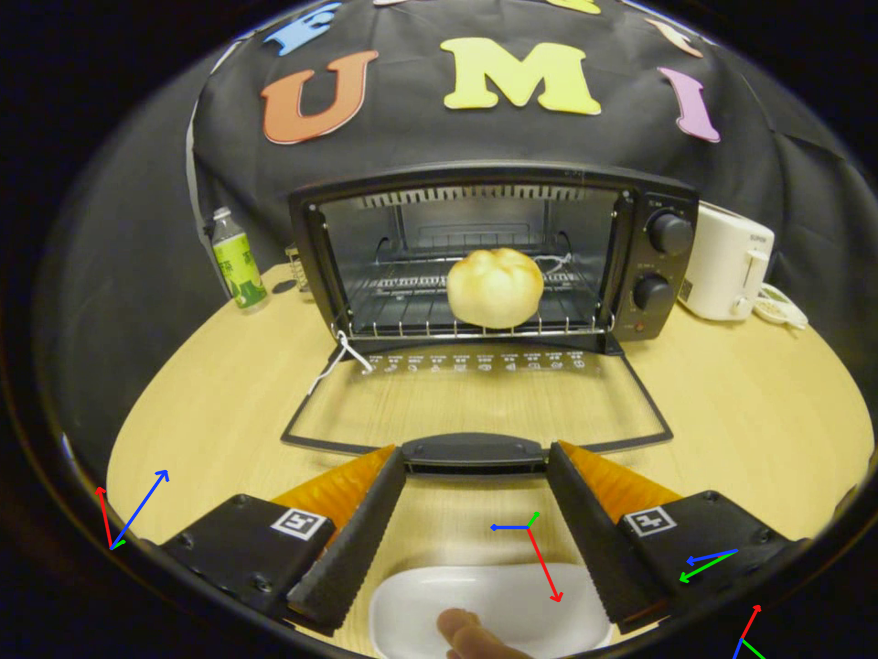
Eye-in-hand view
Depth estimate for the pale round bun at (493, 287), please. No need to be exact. 8 inches.
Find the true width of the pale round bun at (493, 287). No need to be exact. 3 inches.
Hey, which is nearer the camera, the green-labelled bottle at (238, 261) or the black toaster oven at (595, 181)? The black toaster oven.
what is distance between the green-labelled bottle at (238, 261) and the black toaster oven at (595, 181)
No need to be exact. 19 inches.
